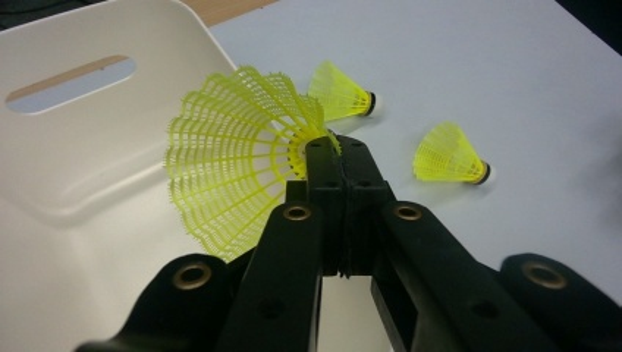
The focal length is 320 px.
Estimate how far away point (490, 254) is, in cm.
31.9
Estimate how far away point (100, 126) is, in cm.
26.4
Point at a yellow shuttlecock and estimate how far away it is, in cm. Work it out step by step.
Pixel: (448, 162)
Opposite edges: (451, 180), (455, 125)
Span in pixels = sqrt((455 - 451)**2 + (180 - 125)**2) = 55 px
Real span ~ 5.7 cm
Depth = focal length * real span / span in pixels = 320 * 5.7 / 55 = 33.2 cm
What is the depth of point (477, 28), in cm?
43.8
